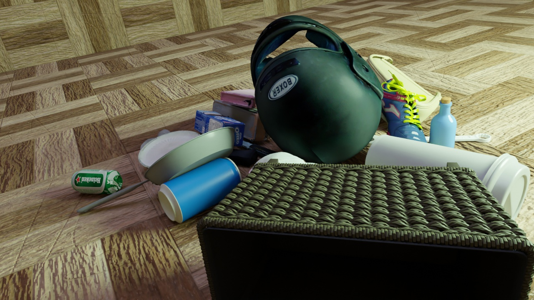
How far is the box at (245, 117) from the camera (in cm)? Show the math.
Opposite edges: (217, 99), (265, 140)
True size across the line of sight ≈ 16.6 cm
Apparent size = sqrt((265 - 217)^2 + (140 - 99)^2) = 63 px
Focal length ≈ 380 px
Depth = focal length * true size / apparent size = 380 * 16.6 / 63 = 100.1 cm
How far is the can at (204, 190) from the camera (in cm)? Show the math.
Opposite edges: (162, 208), (239, 170)
True size across the line of sight ≈ 16.3 cm
Apparent size = sqrt((239 - 162)^2 + (208 - 170)^2) = 86 px
Depth = focal length * true size / apparent size = 380 * 16.3 / 86 = 72.0 cm
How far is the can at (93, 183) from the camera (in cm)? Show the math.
Opposite edges: (71, 181), (122, 182)
True size across the line of sight ≈ 11.1 cm
Apparent size = sqrt((122 - 71)^2 + (182 - 181)^2) = 51 px
Depth = focal length * true size / apparent size = 380 * 11.1 / 51 = 82.7 cm
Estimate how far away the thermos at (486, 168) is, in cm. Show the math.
Opposite edges: (373, 136), (526, 193)
True size across the line of sight ≈ 26.3 cm
Apparent size = sqrt((526 - 373)^2 + (193 - 136)^2) = 163 px
Depth = focal length * true size / apparent size = 380 * 26.3 / 163 = 61.3 cm
